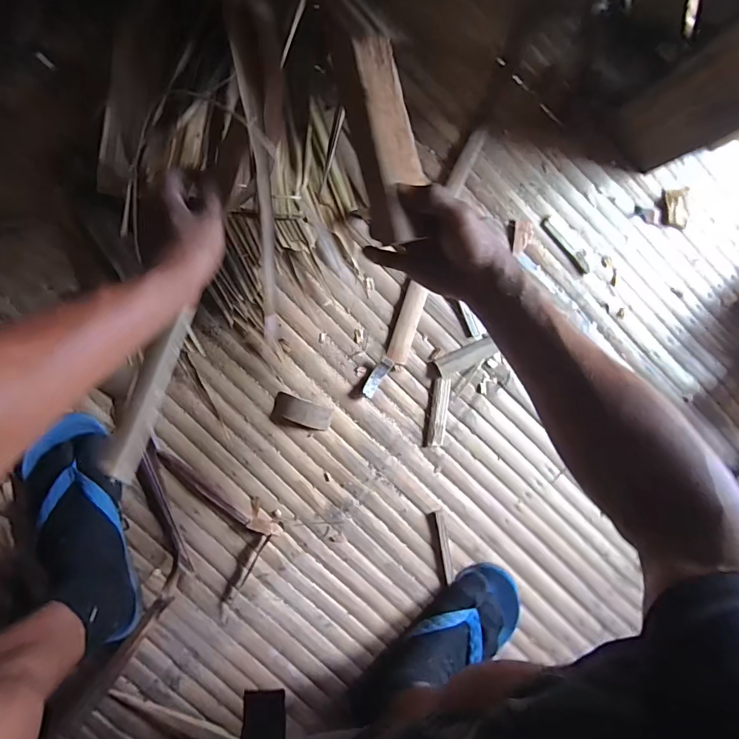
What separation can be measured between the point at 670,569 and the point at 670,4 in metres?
0.682

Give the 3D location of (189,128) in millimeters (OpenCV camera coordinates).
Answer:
(-211, -283, 472)

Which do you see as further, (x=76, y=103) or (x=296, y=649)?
(x=296, y=649)

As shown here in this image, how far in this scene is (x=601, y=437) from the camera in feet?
1.053

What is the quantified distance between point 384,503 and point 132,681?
1.251ft

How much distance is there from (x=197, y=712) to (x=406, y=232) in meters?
0.644

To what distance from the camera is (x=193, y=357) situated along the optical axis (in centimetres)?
51.6

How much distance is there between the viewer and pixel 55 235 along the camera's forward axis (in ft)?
1.599

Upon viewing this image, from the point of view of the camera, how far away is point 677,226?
24.20 inches

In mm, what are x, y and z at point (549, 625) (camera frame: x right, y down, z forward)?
(251, 357, 643)

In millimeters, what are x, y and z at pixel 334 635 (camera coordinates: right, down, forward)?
(-49, 348, 590)

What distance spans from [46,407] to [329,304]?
0.343 m

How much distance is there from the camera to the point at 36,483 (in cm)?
49.1

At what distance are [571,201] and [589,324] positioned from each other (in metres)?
0.171

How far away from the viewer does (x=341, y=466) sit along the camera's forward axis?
562 millimetres

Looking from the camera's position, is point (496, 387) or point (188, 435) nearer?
point (188, 435)

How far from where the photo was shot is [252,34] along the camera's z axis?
369 millimetres

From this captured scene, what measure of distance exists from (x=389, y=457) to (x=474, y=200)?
0.357 meters

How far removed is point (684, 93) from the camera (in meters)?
0.477

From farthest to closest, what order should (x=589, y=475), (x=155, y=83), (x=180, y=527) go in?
(x=180, y=527)
(x=155, y=83)
(x=589, y=475)

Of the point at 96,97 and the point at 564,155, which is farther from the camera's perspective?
the point at 564,155

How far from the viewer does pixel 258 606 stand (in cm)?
56.5

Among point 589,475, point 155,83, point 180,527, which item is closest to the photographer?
point 589,475
